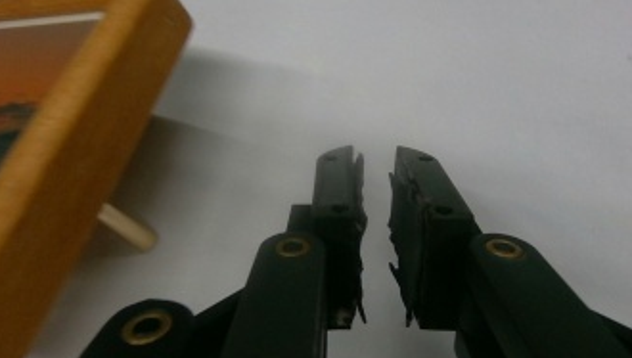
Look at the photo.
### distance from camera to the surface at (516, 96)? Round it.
6 inches

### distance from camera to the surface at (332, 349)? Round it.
5 inches

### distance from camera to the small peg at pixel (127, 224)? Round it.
6 inches

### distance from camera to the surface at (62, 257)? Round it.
4 inches

